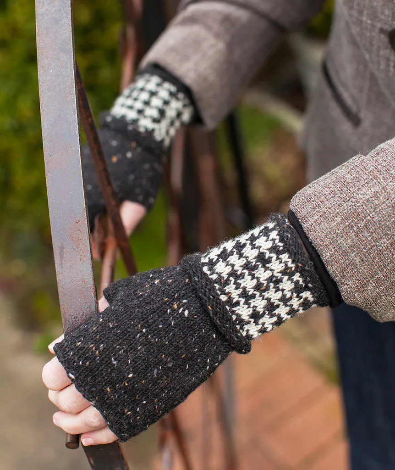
[request] Do you know how wide the houndstooth colorwork cuff @ 260,281 is (inches)? Just the number.
[reply] 3.4
[request] How far off is the black sleeve cuff @ 317,263 from whoever took this picture (inches)? Just the number.
[reply] 24.5
[request] how long the black sleeve cuff @ 317,263 is (inches)? Just the number.
[reply] 3.3
